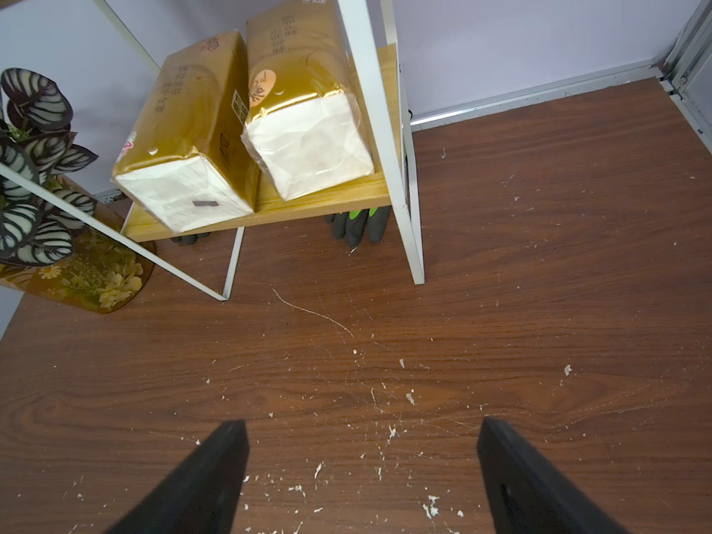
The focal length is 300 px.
How much farther pixel (x=517, y=274) is than the gold pack at pixel (x=302, y=83) from the camera: 16.2 centimeters.
Between pixel (x=151, y=183) and pixel (x=459, y=281), the one lying at greater depth is pixel (x=459, y=281).
The camera sees the shelf at pixel (x=315, y=205) at a depth of 25.9 centimeters.
The z-distance from the camera to pixel (x=568, y=432) is 28.3 centimeters.
Seen from the camera, pixel (x=364, y=387) lies at a depth of 34.7 centimeters.
Between pixel (x=471, y=158) and pixel (x=230, y=201), the more distant from the lens is pixel (x=471, y=158).
